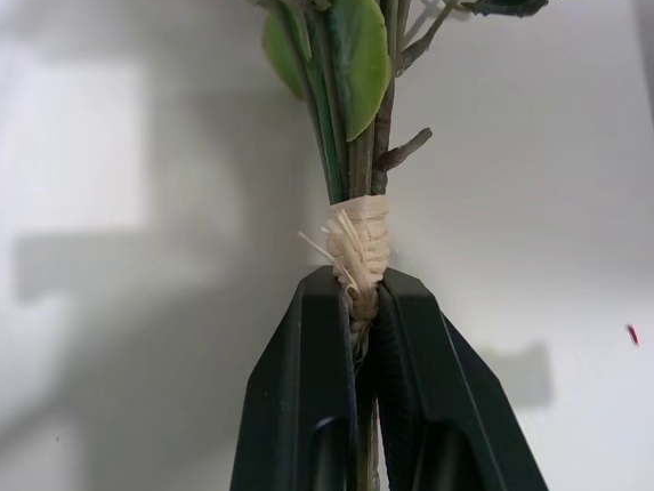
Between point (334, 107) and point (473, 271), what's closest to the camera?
point (334, 107)
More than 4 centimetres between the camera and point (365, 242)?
yes
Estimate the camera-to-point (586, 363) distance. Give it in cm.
approx. 12 centimetres
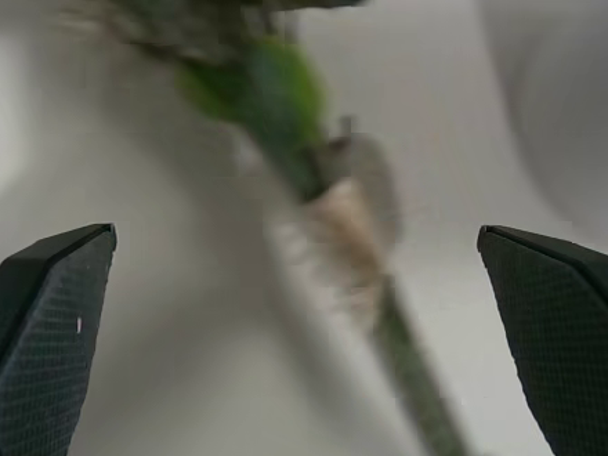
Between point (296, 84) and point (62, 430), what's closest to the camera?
point (62, 430)
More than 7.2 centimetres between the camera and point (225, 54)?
yes
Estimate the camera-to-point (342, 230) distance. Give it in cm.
approx. 12 centimetres
